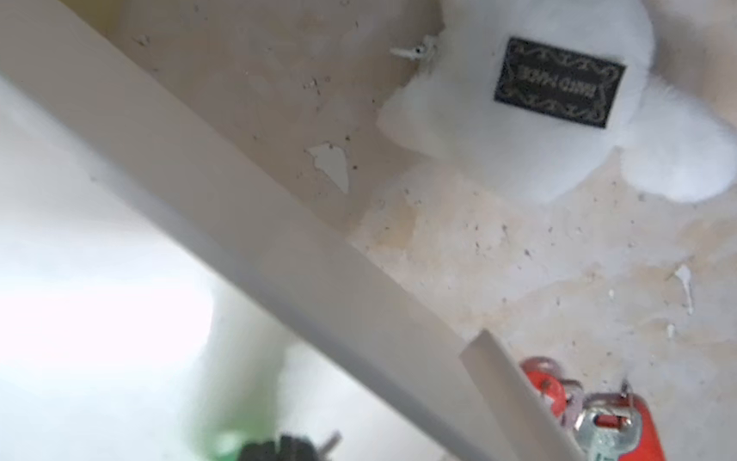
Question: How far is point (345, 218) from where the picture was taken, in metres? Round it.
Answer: 0.21

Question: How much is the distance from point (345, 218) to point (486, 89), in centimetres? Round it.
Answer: 7

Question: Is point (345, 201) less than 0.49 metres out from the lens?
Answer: yes

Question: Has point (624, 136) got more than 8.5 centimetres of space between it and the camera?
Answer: yes

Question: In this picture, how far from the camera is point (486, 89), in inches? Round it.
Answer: 7

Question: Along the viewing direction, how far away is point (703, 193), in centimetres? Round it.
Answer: 20

